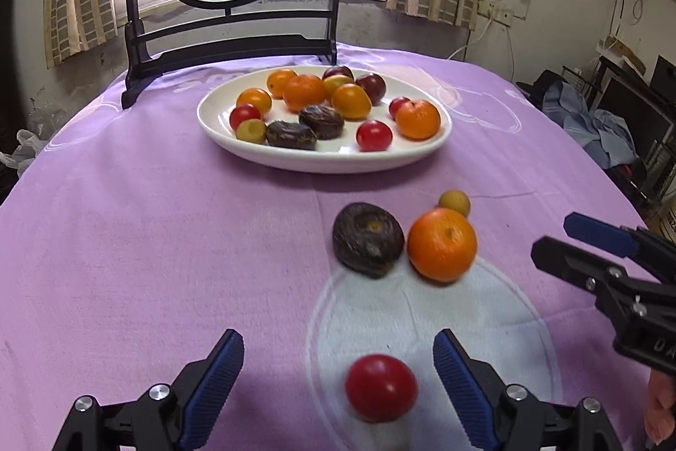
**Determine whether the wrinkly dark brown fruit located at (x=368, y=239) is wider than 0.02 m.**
yes

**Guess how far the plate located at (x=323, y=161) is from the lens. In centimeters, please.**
Roughly 18.3 cm from the viewpoint.

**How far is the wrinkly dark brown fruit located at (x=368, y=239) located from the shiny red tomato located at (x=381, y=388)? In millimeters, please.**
Just about 81 mm.

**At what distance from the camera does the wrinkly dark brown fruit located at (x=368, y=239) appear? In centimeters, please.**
About 16.1 cm.

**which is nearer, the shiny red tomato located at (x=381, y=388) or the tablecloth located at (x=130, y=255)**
The shiny red tomato is closer to the camera.

